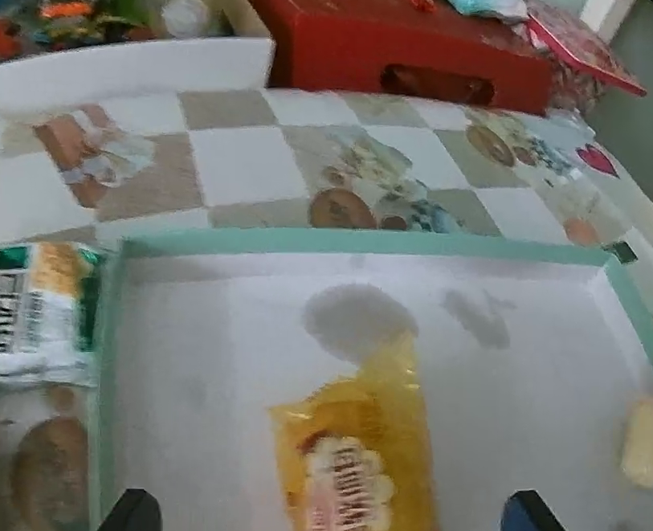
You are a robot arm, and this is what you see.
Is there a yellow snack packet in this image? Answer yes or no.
yes
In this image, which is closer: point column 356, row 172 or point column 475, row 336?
point column 475, row 336
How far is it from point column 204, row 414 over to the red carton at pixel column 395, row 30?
405 millimetres
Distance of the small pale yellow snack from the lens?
194 millimetres
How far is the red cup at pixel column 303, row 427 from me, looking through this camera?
I can't find the red cup in this picture.
